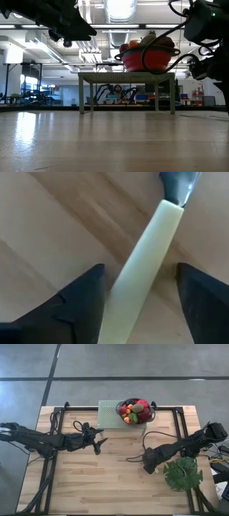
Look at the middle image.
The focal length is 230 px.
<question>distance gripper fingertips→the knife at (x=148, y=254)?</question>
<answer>About 0.015 meters.</answer>
